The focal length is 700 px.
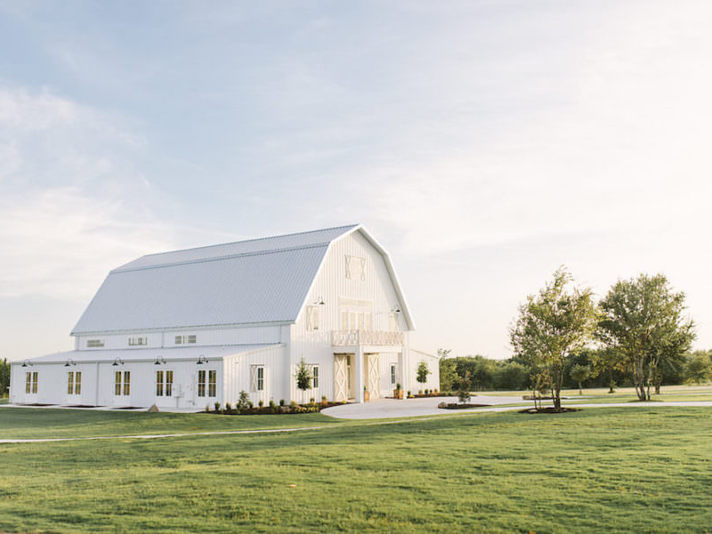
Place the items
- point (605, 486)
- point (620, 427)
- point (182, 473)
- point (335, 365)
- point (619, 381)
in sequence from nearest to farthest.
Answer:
point (605, 486) → point (182, 473) → point (620, 427) → point (335, 365) → point (619, 381)

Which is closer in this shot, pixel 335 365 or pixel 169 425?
pixel 169 425

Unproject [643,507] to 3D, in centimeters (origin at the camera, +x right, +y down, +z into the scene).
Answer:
(416, 348, 1000)

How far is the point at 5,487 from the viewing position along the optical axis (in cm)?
1295

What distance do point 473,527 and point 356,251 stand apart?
31207mm

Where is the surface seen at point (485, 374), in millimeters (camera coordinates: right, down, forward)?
(10388, 8611, 55728)

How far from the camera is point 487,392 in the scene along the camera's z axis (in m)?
46.7

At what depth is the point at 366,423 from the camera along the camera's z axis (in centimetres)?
2443

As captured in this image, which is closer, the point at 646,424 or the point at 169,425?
the point at 646,424

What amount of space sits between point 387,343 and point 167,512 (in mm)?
28970

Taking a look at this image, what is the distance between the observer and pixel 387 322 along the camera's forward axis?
4150 cm

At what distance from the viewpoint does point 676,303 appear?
101 feet

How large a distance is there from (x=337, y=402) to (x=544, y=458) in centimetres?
2322

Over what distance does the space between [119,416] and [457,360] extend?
3167 centimetres

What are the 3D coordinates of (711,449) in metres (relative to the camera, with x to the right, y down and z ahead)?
(7.56, 3.89, 14.68)

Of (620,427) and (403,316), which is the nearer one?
(620,427)

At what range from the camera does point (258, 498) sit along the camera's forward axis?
10849 millimetres

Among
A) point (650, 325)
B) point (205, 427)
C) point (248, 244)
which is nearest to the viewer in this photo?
point (205, 427)

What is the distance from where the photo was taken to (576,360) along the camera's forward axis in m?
51.0

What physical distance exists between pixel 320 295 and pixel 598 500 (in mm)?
27587

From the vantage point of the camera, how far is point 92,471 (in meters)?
14.7

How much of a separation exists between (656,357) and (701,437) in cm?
2178

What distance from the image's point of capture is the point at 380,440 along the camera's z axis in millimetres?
18147
